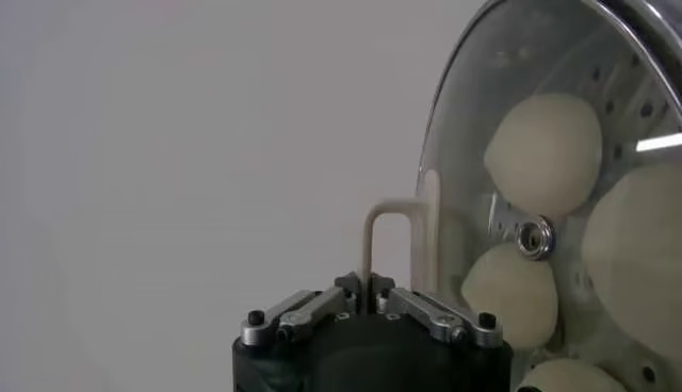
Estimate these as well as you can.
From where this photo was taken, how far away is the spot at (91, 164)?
It's 0.502 m away.
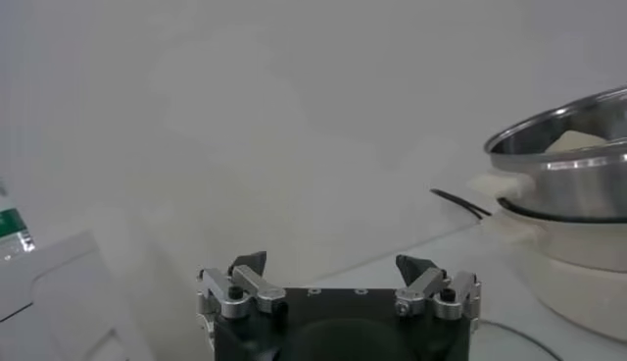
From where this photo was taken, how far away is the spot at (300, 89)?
It's 0.671 m away.
